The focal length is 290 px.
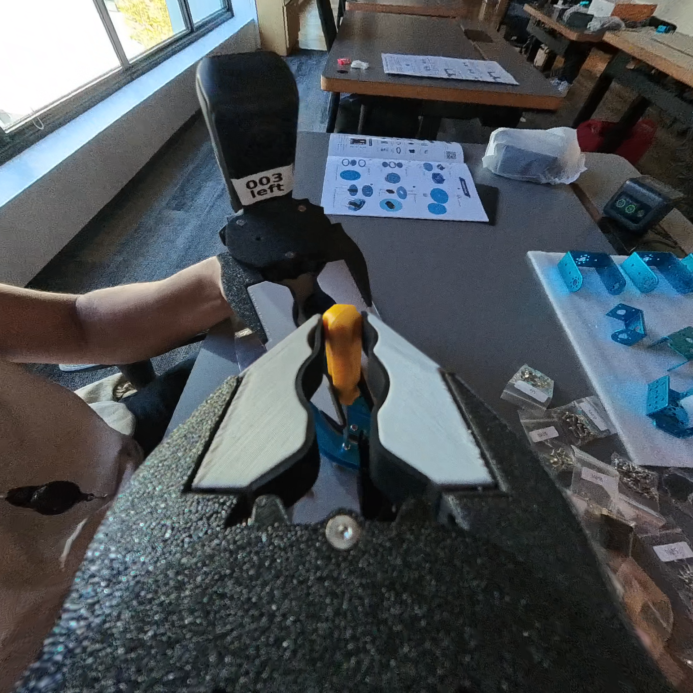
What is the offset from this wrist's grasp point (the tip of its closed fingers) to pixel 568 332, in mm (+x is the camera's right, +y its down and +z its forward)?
(275, -2, 207)

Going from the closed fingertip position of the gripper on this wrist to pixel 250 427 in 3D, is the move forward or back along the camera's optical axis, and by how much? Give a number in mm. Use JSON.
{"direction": "back", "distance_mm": 76}

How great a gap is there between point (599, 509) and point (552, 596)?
28.6 centimetres

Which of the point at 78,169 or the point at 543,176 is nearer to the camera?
the point at 543,176

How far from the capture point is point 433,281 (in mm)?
407

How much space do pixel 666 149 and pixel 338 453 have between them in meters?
3.997

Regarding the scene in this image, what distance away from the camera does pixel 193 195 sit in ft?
6.078

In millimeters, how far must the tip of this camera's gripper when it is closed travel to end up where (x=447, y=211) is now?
448

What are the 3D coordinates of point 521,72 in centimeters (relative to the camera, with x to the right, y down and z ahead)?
(61.8, -97.0, 102.8)

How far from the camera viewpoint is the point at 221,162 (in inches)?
6.53

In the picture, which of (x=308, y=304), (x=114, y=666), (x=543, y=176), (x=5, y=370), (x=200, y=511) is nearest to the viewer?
(x=114, y=666)

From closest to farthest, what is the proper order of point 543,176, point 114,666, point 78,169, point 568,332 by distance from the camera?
1. point 114,666
2. point 568,332
3. point 543,176
4. point 78,169

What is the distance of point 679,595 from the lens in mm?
218

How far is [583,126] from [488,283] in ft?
8.920

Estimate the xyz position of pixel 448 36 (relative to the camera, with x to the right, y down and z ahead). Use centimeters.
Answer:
(45.7, -139.2, 130.8)

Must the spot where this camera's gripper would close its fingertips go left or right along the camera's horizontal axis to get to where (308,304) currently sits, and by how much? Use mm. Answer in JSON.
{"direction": "left", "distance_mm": 28}

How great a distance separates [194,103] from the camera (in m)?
2.416

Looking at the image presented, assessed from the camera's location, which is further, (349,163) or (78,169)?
(78,169)

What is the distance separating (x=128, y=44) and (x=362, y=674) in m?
3.388

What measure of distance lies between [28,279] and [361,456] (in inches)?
71.66

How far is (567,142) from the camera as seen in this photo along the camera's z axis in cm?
54.0

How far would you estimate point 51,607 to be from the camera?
0.237 metres

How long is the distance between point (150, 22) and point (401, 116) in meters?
2.595

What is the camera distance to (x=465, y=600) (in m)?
0.044

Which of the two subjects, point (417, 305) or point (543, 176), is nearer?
point (417, 305)

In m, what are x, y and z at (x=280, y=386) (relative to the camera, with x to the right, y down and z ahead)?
(-0.020, 0.012, 0.090)

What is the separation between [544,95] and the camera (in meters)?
0.896
